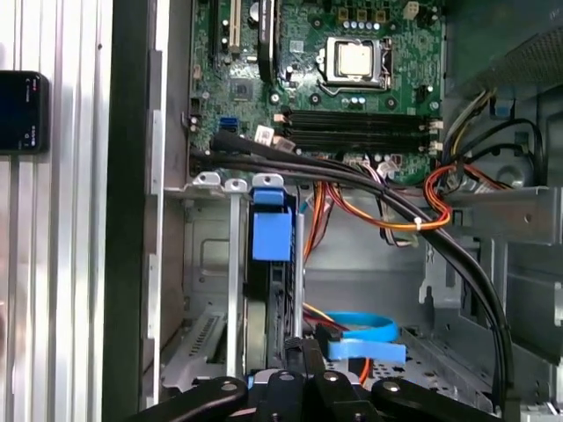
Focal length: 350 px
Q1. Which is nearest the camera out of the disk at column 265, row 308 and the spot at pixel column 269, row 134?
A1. the disk at column 265, row 308

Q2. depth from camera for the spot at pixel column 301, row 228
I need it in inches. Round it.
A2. approximately 8 in

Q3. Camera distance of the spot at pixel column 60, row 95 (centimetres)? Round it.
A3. approximately 35 cm

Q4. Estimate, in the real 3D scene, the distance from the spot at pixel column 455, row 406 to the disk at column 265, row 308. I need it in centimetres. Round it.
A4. approximately 12 cm

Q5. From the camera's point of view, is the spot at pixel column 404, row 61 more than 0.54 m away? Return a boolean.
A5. false

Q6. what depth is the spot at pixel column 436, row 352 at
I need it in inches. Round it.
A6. approximately 12 in

